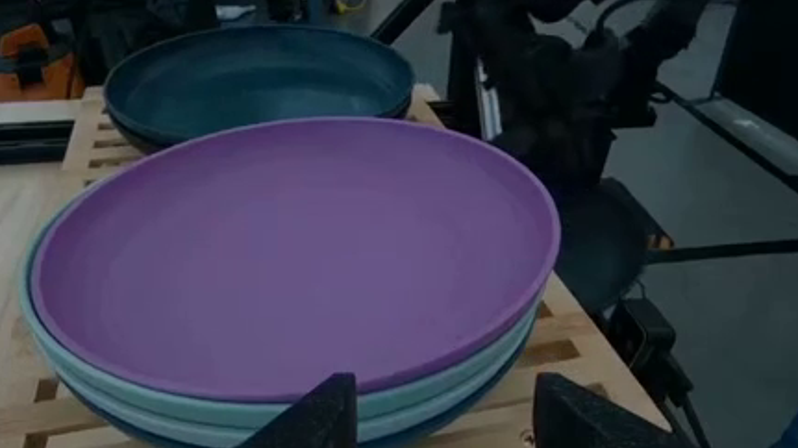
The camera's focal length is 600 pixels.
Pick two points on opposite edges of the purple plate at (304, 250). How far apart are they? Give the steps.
Physical span ≈ 18.9 cm
Edge pixels: (31, 292), (557, 228)
Apparent span = √((557 - 31)² + (292 - 228)²) = 530 px
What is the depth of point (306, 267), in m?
0.259
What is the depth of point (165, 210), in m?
0.274
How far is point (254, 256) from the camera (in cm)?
26.4
